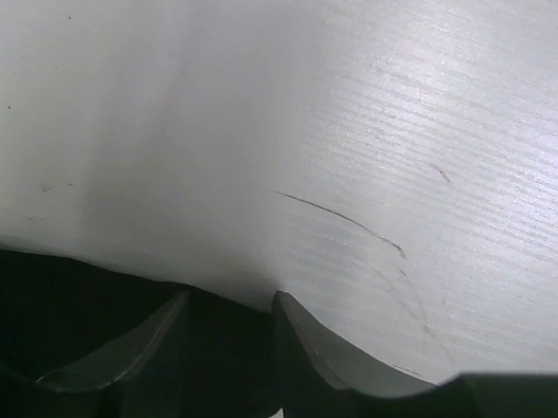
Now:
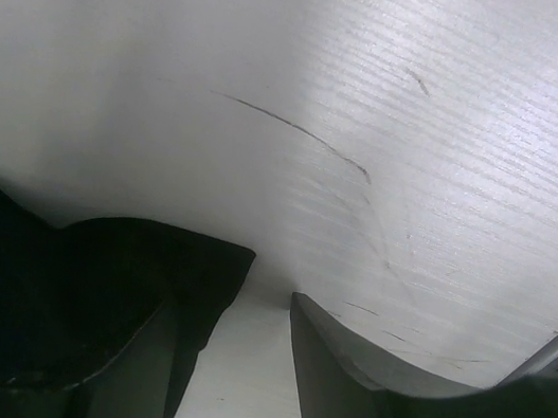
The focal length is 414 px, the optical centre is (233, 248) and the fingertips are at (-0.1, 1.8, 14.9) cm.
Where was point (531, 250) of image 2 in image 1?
out of view
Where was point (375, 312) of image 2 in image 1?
[418, 373]
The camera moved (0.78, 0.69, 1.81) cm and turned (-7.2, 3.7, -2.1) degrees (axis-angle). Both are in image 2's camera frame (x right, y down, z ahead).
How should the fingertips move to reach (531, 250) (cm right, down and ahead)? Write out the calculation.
Same point in image 1: out of view, so can't triangulate
Depth by eye ≈ 13.7 cm
Right of the camera = (x - centre x) × depth / focal length = (531 - 233) × 13.7 / 414 = 9.9 cm
Down from the camera = (y - centre y) × depth / focal length = (250 - 248) × 13.7 / 414 = 0.1 cm
Offset = (right, down, depth) - fingertips = (9.9, 0.1, 13.7) - (-0.1, 1.8, 14.9) = (10.0, -1.7, -1.2) cm
Is that point where the fingertips would close? no
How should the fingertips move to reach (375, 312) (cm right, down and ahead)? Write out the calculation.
Same point in image 1: (418, 373)
Lens distortion: small
Corrected for the turn = (418, 373) rotated by (7.2, -3.7, 2.1) degrees = (378, 321)
Parallax in y = 321 - 312 = 9 px, too small to triangulate
Depth by eye ≈ 15.2 cm
Right of the camera = (x - centre x) × depth / focal length = (375 - 233) × 15.2 / 414 = 5.2 cm
Down from the camera = (y - centre y) × depth / focal length = (312 - 248) × 15.2 / 414 = 2.3 cm
Offset = (right, down, depth) - fingertips = (5.2, 2.3, 15.2) - (-0.1, 1.8, 14.9) = (5.3, 0.5, 0.3) cm
Is that point where the fingertips would close? no
